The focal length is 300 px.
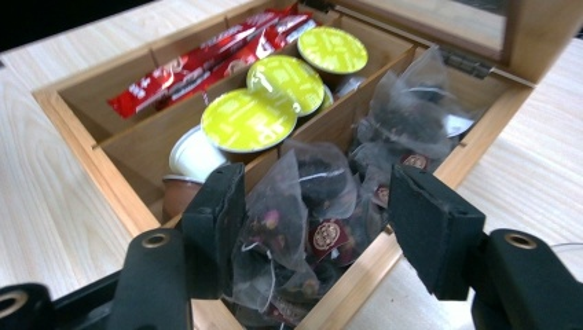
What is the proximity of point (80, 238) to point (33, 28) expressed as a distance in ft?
1.470

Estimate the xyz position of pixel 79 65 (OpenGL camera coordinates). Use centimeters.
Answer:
(-24.5, 11.5, -34.3)

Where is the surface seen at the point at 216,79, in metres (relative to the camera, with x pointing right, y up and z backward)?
(-0.051, 0.059, -0.206)

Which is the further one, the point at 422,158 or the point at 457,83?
the point at 457,83

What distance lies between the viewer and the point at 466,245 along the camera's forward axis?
6.7cm

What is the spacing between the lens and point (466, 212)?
0.217 ft

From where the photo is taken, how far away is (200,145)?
0.609 feet

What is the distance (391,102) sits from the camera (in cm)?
18.1

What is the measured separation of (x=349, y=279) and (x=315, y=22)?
0.217 meters

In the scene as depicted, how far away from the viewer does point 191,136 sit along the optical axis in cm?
18.6

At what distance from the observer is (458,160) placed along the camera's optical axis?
151 millimetres

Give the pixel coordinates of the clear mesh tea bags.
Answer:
[310,206]

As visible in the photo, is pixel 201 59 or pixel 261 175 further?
pixel 201 59

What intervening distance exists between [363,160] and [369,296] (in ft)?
0.322

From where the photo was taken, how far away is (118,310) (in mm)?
48

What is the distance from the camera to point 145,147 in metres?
0.179

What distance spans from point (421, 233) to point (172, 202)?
0.447 feet

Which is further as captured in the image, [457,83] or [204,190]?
[457,83]
